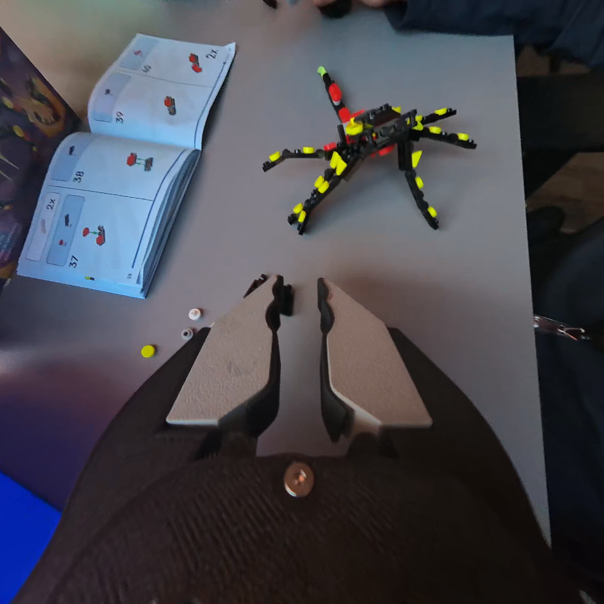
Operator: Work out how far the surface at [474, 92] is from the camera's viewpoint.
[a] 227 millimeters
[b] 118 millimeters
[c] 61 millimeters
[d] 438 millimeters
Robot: a
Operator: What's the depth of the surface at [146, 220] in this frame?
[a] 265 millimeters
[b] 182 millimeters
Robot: b
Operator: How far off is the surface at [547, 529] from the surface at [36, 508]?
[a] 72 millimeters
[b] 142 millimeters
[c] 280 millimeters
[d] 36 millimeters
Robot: c
